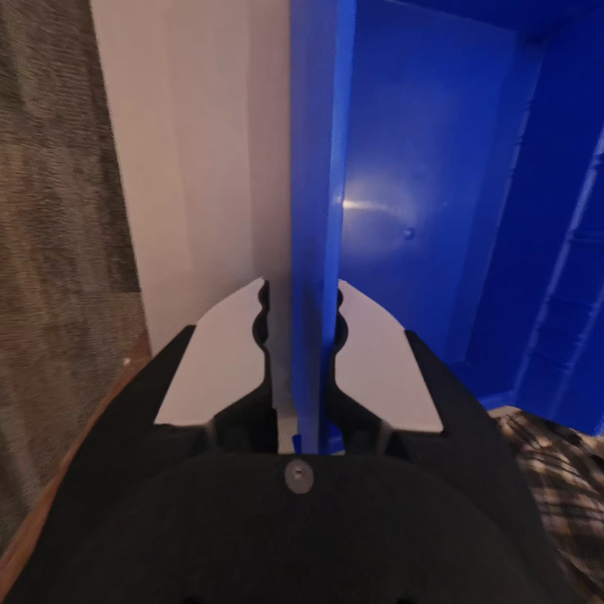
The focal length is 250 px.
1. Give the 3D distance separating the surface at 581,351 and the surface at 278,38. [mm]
roughly 279 millimetres
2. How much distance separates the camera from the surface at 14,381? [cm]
Approximately 81.4 centimetres.
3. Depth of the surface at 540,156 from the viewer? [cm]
Close to 18.8 centimetres.
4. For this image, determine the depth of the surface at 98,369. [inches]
Its depth is about 34.4 inches.
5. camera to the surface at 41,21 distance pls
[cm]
About 59.7 centimetres from the camera.
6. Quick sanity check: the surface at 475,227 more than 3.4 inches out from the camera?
Yes
